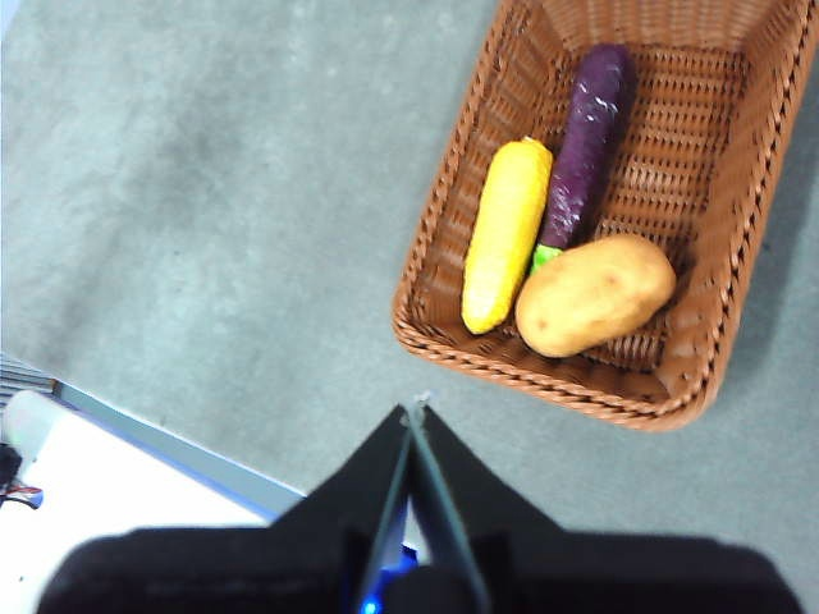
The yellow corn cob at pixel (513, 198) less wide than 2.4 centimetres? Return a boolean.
false
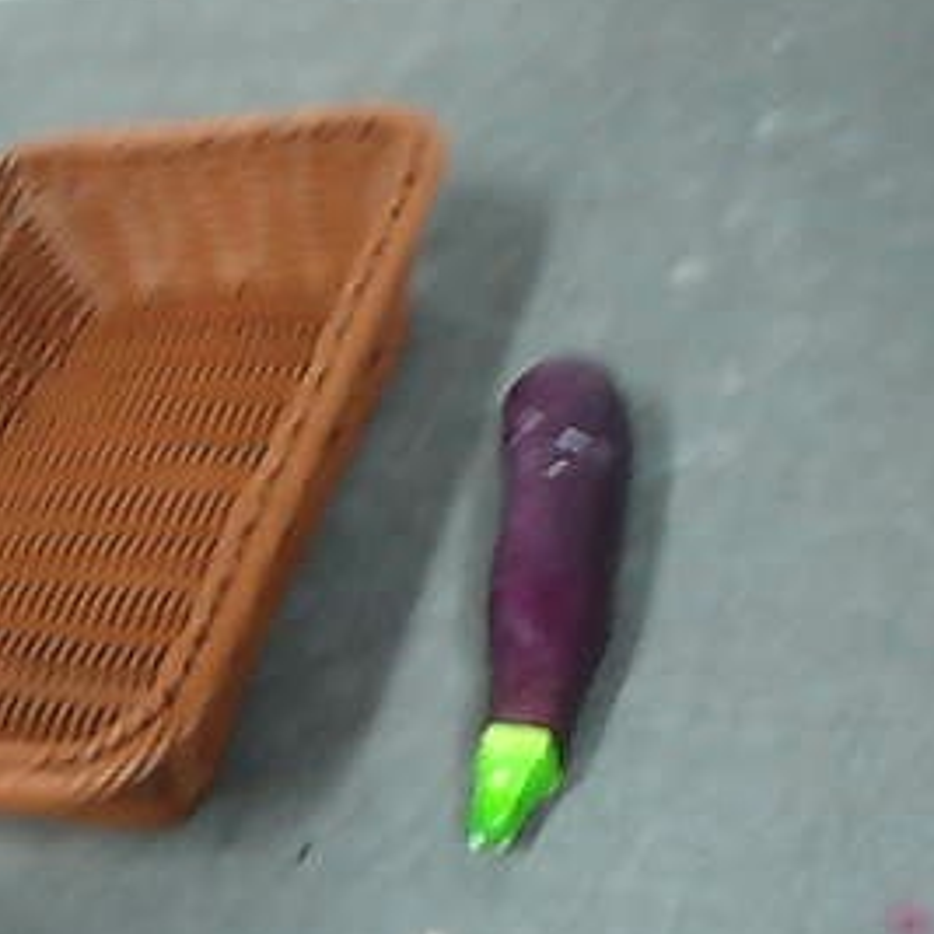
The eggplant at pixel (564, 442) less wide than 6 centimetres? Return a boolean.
true
